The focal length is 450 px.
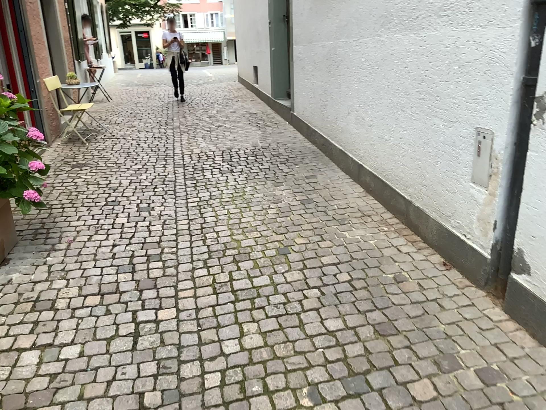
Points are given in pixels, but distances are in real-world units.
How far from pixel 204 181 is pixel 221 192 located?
0.37 metres

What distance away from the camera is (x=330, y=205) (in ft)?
11.9

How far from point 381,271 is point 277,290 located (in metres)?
0.62

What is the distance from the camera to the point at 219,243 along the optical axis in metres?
3.09

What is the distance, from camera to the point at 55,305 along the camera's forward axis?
242cm

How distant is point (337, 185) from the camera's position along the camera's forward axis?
4047 millimetres

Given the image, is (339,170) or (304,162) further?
(304,162)

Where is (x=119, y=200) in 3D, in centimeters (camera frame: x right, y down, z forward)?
(-127, -4, 388)

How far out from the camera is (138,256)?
295 centimetres

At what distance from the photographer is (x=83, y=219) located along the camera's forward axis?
3.49 meters

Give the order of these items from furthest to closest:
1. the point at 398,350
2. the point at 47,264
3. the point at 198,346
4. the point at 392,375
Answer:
the point at 47,264, the point at 198,346, the point at 398,350, the point at 392,375

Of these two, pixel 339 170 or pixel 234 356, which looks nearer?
pixel 234 356

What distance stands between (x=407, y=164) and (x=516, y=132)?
3.49ft

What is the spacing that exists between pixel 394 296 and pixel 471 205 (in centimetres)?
64

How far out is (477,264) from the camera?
237 cm

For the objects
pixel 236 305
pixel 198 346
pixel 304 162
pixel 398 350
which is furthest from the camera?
pixel 304 162

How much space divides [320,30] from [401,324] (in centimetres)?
355

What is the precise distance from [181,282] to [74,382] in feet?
2.80

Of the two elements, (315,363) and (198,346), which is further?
(198,346)

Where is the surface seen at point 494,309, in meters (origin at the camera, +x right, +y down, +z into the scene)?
(1.09, 0.50, 2.18)

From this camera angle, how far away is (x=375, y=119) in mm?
3549

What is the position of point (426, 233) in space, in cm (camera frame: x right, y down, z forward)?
(100, 17, 288)

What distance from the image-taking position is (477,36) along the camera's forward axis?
2232mm
